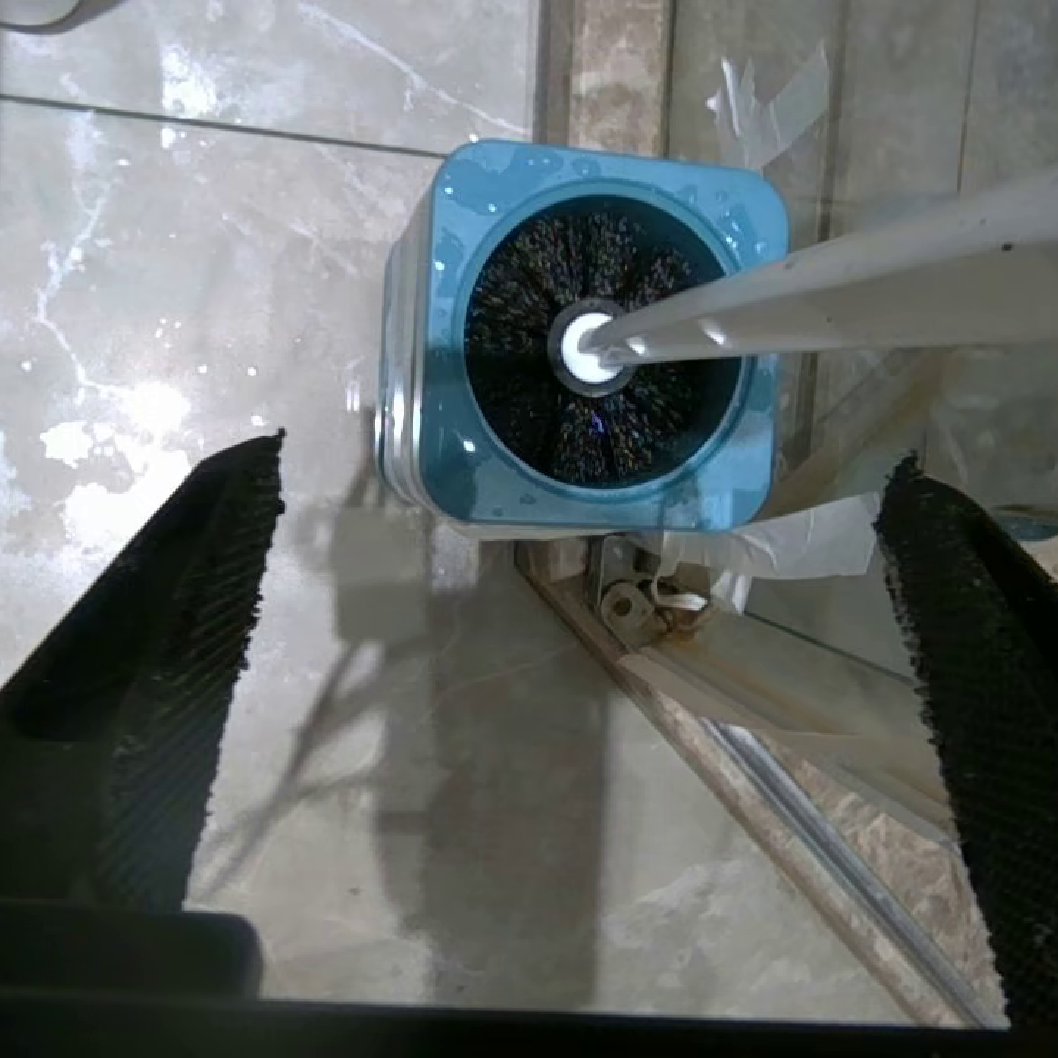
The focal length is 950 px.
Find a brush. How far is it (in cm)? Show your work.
Position in the image: (600, 423)
Edge pixels: (567, 203), (627, 485)
Apparent span = sqrt((627 - 567)**2 + (485 - 203)**2) = 288 px
True span ~ 7.9 cm
Depth = focal length * true span / apparent span = 950 * 7.9 / 288 = 26.1 cm
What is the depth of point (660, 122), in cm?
38.6
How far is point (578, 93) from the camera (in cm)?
38.2
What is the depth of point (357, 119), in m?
0.406
